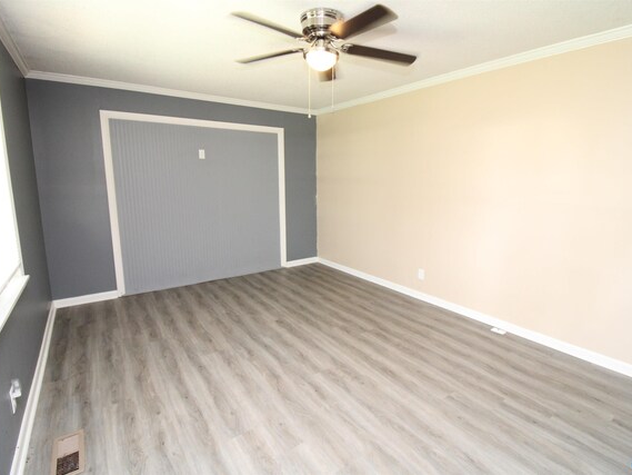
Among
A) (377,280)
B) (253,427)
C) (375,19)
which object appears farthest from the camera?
(377,280)

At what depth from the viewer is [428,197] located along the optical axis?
366 cm

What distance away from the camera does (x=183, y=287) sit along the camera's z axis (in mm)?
4354

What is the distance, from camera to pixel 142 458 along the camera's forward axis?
170 centimetres

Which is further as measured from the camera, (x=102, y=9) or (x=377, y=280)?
(x=377, y=280)

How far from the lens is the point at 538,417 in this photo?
1961 millimetres

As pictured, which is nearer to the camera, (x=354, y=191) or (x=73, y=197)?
(x=73, y=197)

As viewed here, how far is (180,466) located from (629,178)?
3342 mm

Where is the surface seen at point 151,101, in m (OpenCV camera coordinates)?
(-1.94, -1.60, 3.90)

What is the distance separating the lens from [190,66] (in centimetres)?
307

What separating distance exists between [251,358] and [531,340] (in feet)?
8.06

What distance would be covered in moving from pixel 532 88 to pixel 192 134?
371 cm

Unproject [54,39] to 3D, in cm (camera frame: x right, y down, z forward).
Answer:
(-196, -149, 249)

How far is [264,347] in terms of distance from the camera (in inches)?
111

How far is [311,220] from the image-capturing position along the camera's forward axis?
5.46 metres

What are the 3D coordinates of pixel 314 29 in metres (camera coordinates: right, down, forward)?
(0.00, -1.24, 1.94)

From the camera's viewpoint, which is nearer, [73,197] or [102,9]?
[102,9]

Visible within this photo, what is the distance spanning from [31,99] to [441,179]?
426cm

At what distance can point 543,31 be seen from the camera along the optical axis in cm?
227

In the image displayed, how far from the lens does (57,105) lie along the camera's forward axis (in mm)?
3411

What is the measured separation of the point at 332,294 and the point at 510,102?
272 cm

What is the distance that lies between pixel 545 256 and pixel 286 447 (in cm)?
253

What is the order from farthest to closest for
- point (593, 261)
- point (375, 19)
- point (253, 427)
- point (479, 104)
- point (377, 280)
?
point (377, 280) → point (479, 104) → point (593, 261) → point (253, 427) → point (375, 19)
